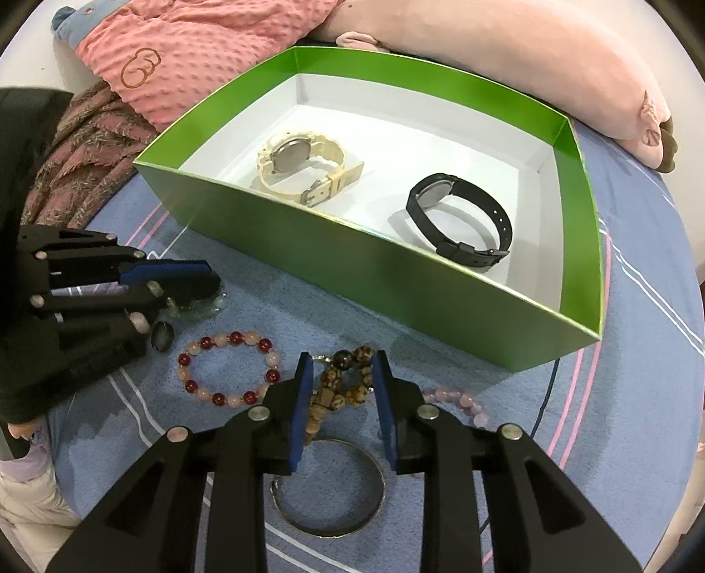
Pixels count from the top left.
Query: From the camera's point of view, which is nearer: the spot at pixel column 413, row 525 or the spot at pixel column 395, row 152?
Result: the spot at pixel column 413, row 525
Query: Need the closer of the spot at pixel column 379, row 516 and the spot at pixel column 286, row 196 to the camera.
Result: the spot at pixel column 379, row 516
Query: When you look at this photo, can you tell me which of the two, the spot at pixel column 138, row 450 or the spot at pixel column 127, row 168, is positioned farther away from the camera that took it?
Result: the spot at pixel column 127, row 168
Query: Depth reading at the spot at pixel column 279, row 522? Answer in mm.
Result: 108 millimeters
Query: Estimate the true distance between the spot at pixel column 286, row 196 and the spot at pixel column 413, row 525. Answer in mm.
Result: 214 millimeters
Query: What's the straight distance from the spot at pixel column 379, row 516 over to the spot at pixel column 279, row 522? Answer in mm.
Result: 55 millimeters
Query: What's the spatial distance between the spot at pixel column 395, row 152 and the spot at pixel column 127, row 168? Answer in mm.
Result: 297 millimeters
